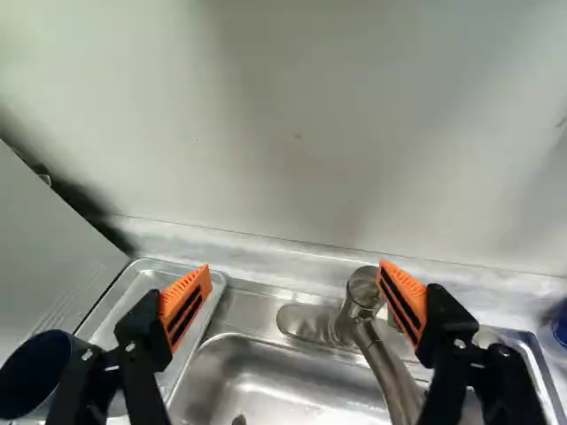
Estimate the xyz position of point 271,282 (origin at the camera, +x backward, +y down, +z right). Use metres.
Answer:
(-0.449, 0.132, -0.043)

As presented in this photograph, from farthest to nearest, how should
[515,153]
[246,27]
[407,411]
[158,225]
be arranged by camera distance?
[158,225]
[515,153]
[246,27]
[407,411]

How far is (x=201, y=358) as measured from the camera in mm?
374

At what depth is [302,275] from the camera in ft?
1.400

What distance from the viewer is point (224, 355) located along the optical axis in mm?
425

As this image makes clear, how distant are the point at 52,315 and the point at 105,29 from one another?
43.6cm

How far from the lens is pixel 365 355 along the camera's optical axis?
222 millimetres

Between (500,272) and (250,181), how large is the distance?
1.381 feet

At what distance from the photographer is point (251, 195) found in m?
0.334

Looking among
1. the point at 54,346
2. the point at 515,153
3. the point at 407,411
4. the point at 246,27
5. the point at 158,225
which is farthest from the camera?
the point at 158,225

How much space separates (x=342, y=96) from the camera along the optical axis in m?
0.206

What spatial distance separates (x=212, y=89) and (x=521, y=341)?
0.601 meters

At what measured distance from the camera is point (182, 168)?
32.5 cm

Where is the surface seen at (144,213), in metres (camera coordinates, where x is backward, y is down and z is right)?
(-0.444, -0.014, -0.309)

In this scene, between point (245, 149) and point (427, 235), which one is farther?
point (427, 235)

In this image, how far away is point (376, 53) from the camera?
0.577 ft

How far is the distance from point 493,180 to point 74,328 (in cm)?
69.0

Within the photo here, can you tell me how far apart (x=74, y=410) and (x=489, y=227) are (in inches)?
16.21

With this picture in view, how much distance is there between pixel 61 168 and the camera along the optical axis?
1.276ft

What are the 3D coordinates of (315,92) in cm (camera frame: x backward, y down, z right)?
(-20.8, -12.6, 2.4)

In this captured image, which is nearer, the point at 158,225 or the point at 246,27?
the point at 246,27

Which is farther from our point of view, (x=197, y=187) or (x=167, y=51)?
(x=197, y=187)

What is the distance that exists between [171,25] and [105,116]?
6.83 inches
